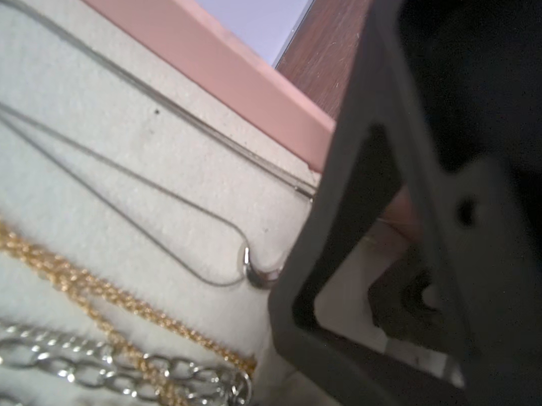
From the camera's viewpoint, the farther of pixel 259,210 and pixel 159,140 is pixel 259,210.
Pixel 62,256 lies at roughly 81 millimetres from the camera.
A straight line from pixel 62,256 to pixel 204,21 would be 63 millimetres long.
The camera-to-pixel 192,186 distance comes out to 95 millimetres.
